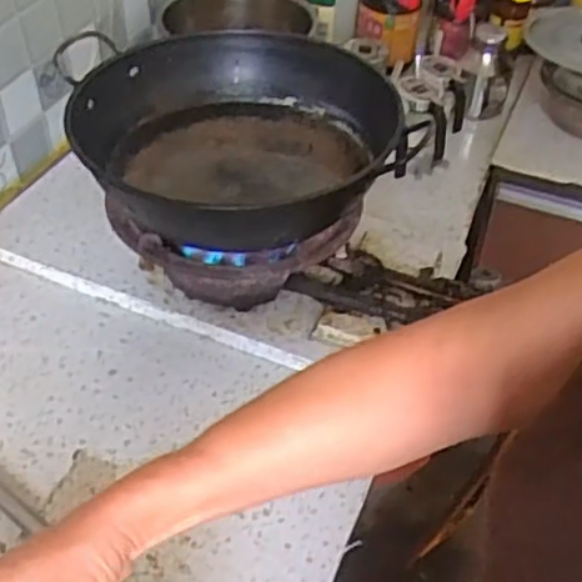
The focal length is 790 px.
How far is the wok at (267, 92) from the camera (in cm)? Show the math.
Opposite edges: (63, 125), (429, 125)
Actual size ~ 41.7 cm
Apparent size = 429 - 63 = 366 px
Distance = focal length * actual size / apparent size = 790 * 41.7 / 366 = 90.0 cm
